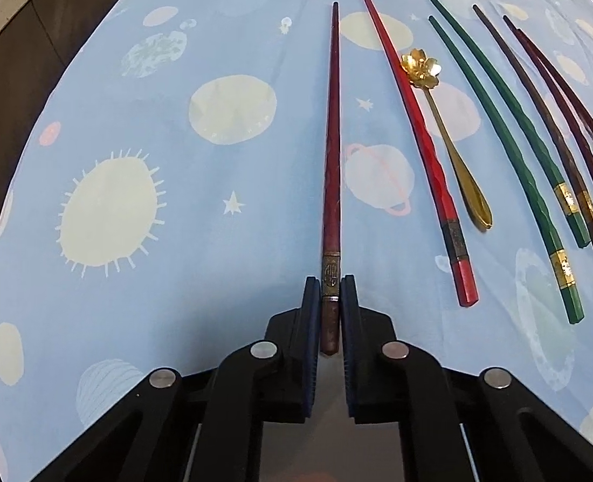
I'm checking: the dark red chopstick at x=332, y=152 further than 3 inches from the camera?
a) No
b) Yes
b
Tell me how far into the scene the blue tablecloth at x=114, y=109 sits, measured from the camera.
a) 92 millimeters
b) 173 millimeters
b
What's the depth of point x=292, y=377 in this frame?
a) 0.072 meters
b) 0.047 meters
a
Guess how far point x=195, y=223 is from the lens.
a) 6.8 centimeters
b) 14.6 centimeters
b
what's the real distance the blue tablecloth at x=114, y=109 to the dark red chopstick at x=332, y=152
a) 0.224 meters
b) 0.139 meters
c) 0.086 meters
b
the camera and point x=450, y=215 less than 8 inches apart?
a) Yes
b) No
a
